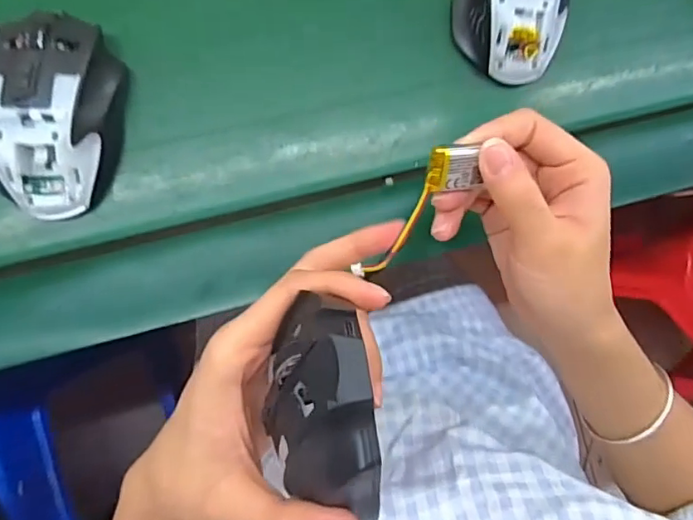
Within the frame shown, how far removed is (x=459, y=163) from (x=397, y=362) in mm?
293

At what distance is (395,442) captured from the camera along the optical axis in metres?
0.356

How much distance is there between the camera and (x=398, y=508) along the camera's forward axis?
0.988ft

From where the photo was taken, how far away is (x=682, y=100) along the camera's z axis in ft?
1.167

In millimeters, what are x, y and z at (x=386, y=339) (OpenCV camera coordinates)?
(37, 71, 495)

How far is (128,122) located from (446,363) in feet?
1.076

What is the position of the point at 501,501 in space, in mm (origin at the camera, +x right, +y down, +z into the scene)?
(80, 123, 283)

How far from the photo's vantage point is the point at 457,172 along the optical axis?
22.6 cm

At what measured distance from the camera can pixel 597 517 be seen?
26.7 cm

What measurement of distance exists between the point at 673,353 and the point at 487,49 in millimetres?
997

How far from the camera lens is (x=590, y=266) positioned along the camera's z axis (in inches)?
9.62

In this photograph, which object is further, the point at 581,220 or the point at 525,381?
the point at 525,381

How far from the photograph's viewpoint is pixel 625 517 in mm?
276

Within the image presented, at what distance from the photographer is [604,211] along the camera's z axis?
0.788ft

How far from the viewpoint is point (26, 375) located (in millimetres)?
594

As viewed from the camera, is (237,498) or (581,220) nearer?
(237,498)

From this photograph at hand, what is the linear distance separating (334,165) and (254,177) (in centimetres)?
5.1

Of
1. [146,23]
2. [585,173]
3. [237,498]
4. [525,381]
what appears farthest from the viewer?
[525,381]

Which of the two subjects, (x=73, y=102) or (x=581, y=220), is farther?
(x=73, y=102)

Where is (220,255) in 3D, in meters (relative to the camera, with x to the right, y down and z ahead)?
(-0.078, -0.004, 0.342)

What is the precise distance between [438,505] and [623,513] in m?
0.094

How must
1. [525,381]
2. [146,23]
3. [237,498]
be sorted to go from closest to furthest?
[237,498]
[146,23]
[525,381]

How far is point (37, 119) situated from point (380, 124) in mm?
196
